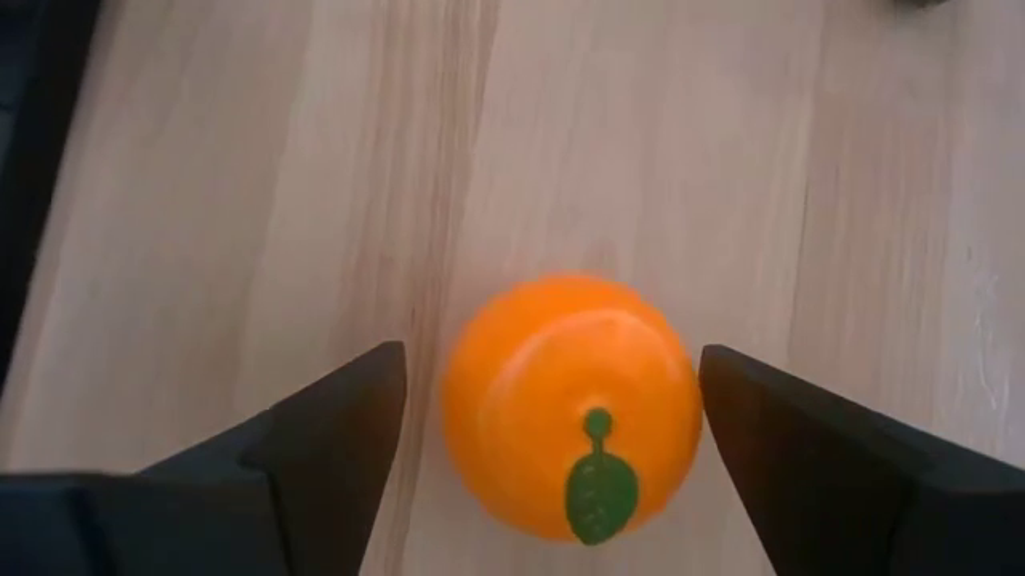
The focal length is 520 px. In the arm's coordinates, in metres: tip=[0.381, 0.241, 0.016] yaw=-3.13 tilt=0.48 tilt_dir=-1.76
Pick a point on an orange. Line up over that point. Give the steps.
Orange: at (570, 397)
Spot straight below the gripper: (561, 370)
Error right in the picture ~ -0.003 m
Error up in the picture ~ -0.004 m
Picture right, in the arm's axes = (cos(yaw), sin(yaw)) = (cos(-3.13), sin(-3.13)) = (-1.000, -0.012)
Picture up, in the arm's axes = (-sin(yaw), cos(yaw)) = (0.012, -1.000)
Move = error right * picture right + error up * picture up = -0.003 * (-1.000, -0.012) + (-0.004) * (0.012, -1.000) = (0.003, 0.004) m
New position = tip + move = (0.381, 0.241) + (0.003, 0.004) = (0.384, 0.245) m
Length of the move = sqrt(0.003**2 + 0.004**2) = 0.005 m
Lined up before moving (within 0.02 m)? 0.005 < 0.02, so yes
